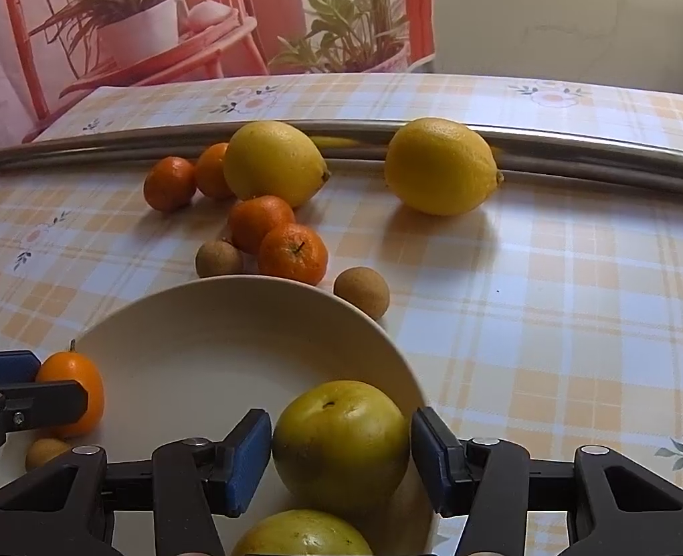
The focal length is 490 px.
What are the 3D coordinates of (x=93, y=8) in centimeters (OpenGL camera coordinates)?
(-38.1, 42.1, -62.4)

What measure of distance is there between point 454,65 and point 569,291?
1230mm

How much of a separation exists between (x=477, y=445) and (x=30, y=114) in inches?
31.49

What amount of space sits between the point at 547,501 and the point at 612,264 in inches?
7.57

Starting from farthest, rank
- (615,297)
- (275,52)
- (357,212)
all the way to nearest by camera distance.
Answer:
(275,52)
(357,212)
(615,297)

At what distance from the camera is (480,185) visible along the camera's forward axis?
25.4cm

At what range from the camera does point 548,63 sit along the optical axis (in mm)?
1212

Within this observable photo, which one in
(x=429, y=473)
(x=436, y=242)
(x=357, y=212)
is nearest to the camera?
(x=429, y=473)

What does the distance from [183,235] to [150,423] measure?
0.463 feet

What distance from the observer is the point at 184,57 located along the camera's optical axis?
2.509 feet

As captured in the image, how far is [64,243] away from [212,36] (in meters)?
0.592

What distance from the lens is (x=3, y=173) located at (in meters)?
0.475

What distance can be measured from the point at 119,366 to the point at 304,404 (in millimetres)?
139

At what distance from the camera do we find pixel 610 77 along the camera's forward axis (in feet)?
3.850

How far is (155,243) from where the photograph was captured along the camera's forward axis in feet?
1.035

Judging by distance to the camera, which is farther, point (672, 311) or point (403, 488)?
point (672, 311)

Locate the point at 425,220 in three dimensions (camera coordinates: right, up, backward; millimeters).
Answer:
(48, 33, -285)

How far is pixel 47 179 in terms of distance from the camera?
428mm

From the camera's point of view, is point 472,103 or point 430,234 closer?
point 430,234

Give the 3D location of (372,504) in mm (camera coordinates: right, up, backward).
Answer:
(9, -62, -129)

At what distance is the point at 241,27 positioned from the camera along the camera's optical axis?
818 mm

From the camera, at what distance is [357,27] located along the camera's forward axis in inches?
38.72

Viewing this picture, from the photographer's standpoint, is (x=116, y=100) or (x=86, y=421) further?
(x=116, y=100)
